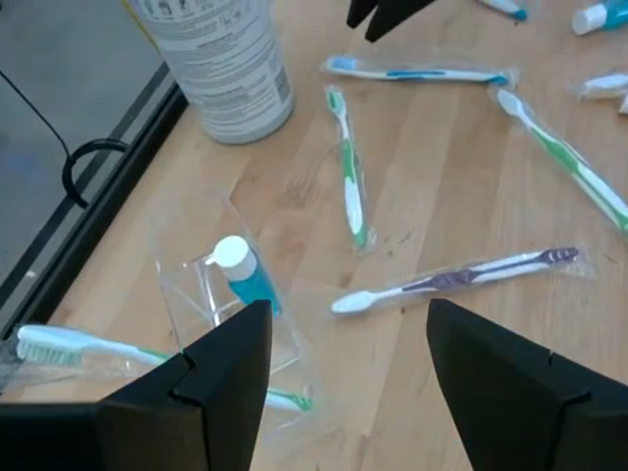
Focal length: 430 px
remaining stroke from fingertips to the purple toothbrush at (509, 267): 19 centimetres
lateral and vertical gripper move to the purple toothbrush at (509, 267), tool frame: right 14 centimetres; down 7 centimetres
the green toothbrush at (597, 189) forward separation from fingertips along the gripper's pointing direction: 22 centimetres
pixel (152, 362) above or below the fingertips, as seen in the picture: below
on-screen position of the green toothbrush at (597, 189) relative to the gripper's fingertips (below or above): above
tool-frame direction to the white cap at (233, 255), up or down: down
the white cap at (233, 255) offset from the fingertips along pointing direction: 15 centimetres
